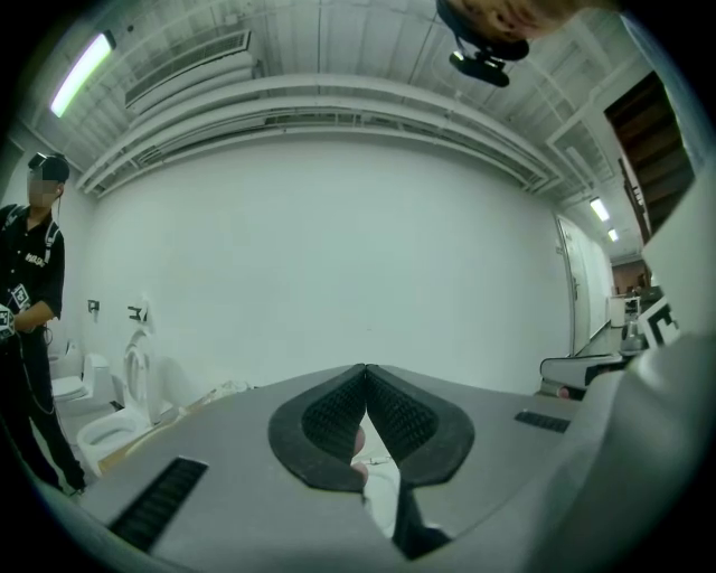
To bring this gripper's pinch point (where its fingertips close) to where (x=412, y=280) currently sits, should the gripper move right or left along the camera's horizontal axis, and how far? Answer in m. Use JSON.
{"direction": "right", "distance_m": 0.318}

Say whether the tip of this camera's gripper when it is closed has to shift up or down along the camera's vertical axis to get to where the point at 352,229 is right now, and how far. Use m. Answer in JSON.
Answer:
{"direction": "up", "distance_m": 0.400}

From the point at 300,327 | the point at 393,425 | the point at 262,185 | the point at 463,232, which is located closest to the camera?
the point at 393,425

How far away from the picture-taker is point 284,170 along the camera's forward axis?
103.4 centimetres

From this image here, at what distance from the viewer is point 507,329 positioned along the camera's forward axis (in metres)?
1.07

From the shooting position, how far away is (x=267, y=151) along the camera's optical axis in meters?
1.04

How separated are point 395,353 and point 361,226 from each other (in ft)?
2.62

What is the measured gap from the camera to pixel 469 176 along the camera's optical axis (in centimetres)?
127.1

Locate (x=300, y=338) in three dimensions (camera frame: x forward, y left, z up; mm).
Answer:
(884, 328, -295)

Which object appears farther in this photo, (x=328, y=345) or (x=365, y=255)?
(x=365, y=255)

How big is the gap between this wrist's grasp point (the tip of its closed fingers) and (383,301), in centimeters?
87.6

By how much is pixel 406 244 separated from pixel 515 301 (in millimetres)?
1076

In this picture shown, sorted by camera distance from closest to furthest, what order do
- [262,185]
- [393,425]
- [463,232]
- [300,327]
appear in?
[393,425], [300,327], [262,185], [463,232]

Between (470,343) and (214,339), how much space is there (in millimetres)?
1650

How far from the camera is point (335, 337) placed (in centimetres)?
90.9

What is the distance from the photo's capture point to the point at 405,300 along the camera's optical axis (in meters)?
0.99

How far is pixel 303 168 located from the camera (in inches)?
41.54

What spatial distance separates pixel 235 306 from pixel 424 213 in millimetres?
1380

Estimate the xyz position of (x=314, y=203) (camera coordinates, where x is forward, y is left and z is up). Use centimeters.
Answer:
(102.0, 29.2, 53.9)

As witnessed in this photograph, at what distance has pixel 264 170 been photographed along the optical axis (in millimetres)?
1015

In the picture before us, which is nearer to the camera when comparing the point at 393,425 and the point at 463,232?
the point at 393,425

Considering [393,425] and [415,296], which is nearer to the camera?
[393,425]

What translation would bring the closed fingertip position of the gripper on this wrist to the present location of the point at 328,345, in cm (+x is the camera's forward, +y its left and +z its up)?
(78.8, 18.1, -27.9)

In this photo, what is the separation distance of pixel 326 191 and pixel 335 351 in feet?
3.34

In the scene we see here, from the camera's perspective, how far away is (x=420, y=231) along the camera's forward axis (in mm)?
1084

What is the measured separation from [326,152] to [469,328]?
5.479ft

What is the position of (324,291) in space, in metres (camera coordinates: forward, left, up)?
(0.942, 0.196, -0.035)
